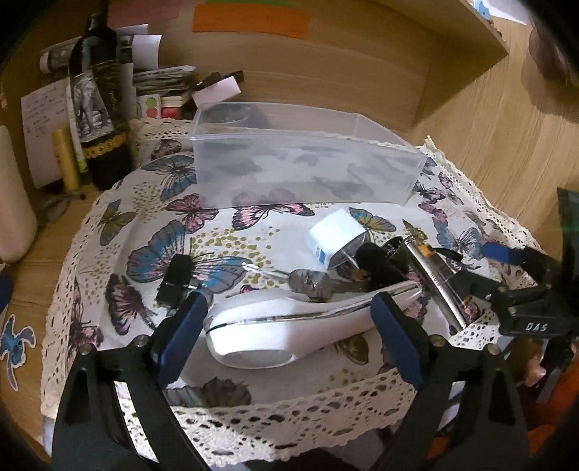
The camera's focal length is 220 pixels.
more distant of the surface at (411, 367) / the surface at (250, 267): The surface at (250, 267).
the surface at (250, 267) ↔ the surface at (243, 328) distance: 7.1 cm.
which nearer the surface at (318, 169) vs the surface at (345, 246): The surface at (345, 246).
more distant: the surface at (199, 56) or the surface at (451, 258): The surface at (199, 56).
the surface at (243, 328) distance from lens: 9.3 cm.
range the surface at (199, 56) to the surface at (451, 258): 49.1 cm.
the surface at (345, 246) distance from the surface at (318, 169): 8.5 cm.
